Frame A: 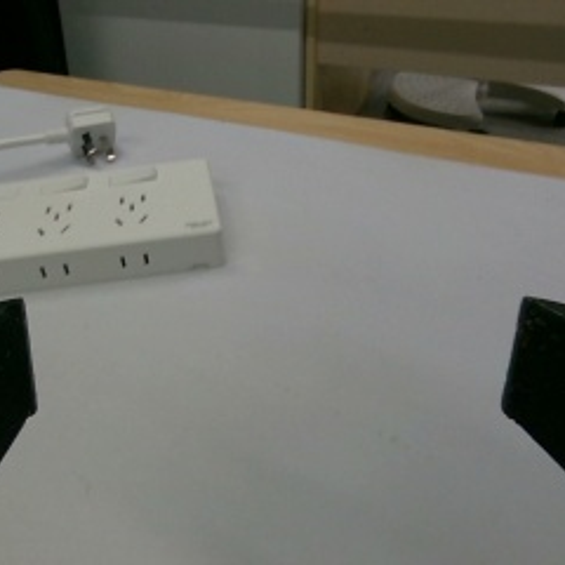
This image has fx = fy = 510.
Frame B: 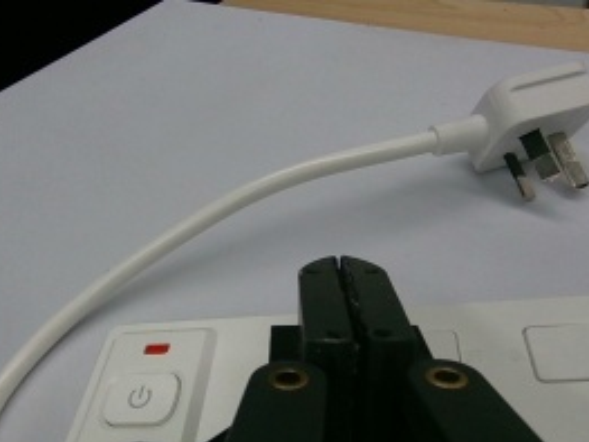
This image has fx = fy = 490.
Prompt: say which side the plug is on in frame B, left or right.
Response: Right

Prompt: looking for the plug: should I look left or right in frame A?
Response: Left

